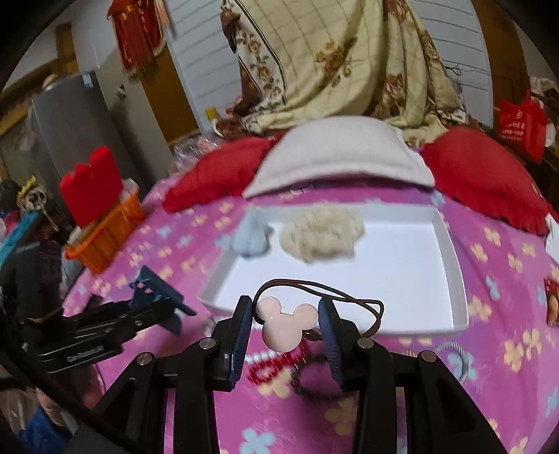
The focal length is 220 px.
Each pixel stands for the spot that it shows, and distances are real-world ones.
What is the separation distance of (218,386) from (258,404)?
0.543 feet

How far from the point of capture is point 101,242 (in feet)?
1.49

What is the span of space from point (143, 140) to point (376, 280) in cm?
183.8

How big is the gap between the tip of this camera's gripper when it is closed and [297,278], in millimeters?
164

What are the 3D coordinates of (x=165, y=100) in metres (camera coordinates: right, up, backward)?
(-0.768, 0.976, -1.015)

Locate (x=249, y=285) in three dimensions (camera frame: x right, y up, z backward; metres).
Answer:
(-0.047, -0.054, -0.310)

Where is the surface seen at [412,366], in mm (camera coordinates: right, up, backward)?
(51, -47, -64)

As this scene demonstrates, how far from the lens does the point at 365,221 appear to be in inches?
13.22

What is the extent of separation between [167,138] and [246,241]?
4.620 feet

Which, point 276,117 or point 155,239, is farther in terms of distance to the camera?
point 276,117

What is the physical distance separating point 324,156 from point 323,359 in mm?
374

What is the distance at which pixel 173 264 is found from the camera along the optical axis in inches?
15.80

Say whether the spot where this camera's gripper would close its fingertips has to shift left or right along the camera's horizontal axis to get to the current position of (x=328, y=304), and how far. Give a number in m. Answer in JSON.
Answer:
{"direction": "right", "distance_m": 0.024}

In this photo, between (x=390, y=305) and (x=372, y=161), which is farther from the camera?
(x=372, y=161)

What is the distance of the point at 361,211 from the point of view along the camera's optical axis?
0.33 metres

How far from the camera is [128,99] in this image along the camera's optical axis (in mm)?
1045

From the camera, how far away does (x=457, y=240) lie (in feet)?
0.82

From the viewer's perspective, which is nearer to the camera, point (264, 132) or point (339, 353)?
point (339, 353)

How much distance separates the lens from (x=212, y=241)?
1.361 feet

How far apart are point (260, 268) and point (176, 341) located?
0.17 m

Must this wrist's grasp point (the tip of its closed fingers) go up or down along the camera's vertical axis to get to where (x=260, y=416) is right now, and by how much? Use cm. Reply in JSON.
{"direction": "down", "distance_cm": 13.8}

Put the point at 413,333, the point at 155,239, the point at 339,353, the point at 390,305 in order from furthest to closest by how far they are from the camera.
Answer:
the point at 155,239, the point at 390,305, the point at 413,333, the point at 339,353

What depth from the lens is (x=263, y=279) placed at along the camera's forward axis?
309 millimetres

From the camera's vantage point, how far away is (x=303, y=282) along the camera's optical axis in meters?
0.27

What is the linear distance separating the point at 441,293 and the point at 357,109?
2.526 ft

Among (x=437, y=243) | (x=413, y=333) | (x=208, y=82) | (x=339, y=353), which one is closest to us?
(x=339, y=353)

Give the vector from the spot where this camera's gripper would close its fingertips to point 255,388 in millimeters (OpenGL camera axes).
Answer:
(-30, -117, -69)
